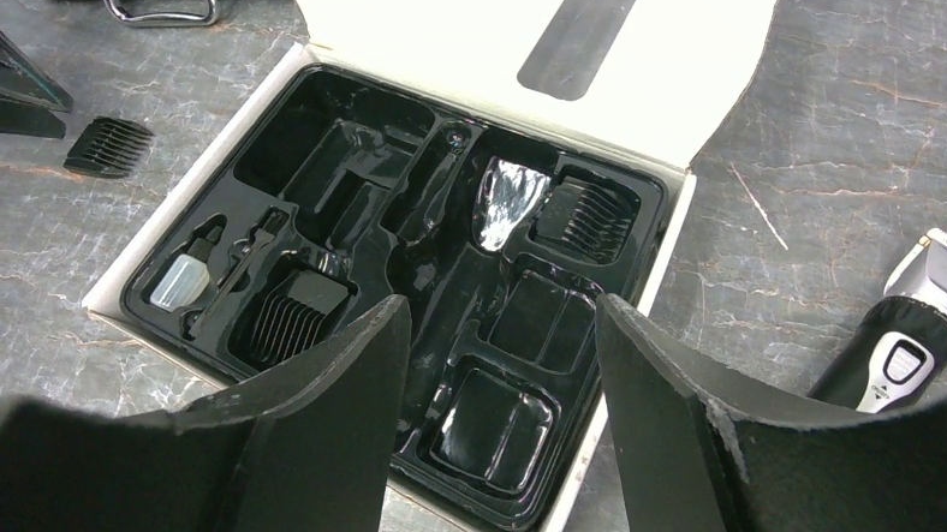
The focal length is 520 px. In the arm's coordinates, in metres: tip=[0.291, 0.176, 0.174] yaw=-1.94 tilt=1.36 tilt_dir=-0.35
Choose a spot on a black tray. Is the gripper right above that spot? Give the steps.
Black tray: pixel (362, 159)
Spot straight below the gripper: (522, 386)
Error right in the image ≈ -0.111 m
Error up in the image ≈ 0.164 m
Image right, in the arm's axes = (cos(yaw), sin(yaw)) = (cos(-1.94), sin(-1.94)) = (-0.361, -0.933)
Image up, in the arm's axes = (-sin(yaw), cos(yaw)) = (0.933, -0.361)
Move = error right × image right + error up × image up = -0.111 × (-0.361, -0.933) + 0.164 × (0.933, -0.361) = (0.193, 0.044) m
Goal = tip + move = (0.291, 0.176) + (0.193, 0.044) = (0.484, 0.220) m
Length of the move = √(0.193² + 0.044²) = 0.198 m
Lined up (within 0.02 m)? 0.198 ≥ 0.02, so no
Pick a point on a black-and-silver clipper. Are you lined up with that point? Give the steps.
Black-and-silver clipper: pixel (946, 280)
Spot straight below the gripper: (522, 386)
Error right in the image ≈ 0.222 m
Error up in the image ≈ 0.055 m
Image right, in the arm's axes = (cos(yaw), sin(yaw)) = (cos(-1.94), sin(-1.94)) = (-0.361, -0.933)
Image up, in the arm's axes = (-sin(yaw), cos(yaw)) = (0.933, -0.361)
Move = error right × image right + error up × image up = 0.222 × (-0.361, -0.933) + 0.055 × (0.933, -0.361) = (-0.029, -0.227) m
Goal = tip + move = (0.291, 0.176) + (-0.029, -0.227) = (0.262, -0.051) m
Length of the move = √((-0.029)² + (-0.227)²) = 0.229 m
Lined up (within 0.02 m)? 0.229 ≥ 0.02, so no
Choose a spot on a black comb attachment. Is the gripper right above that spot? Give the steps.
Black comb attachment: pixel (111, 147)
Spot straight below the gripper: (522, 386)
Error right in the image ≈ -0.317 m
Error up in the image ≈ 0.196 m
Image right, in the arm's axes = (cos(yaw), sin(yaw)) = (cos(-1.94), sin(-1.94)) = (-0.361, -0.933)
Image up, in the arm's axes = (-sin(yaw), cos(yaw)) = (0.933, -0.361)
Move = error right × image right + error up × image up = -0.317 × (-0.361, -0.933) + 0.196 × (0.933, -0.361) = (0.297, 0.225) m
Goal = tip + move = (0.291, 0.176) + (0.297, 0.225) = (0.588, 0.401) m
Length of the move = √(0.297² + 0.225²) = 0.373 m
Lined up (within 0.02 m)? 0.373 ≥ 0.02, so no
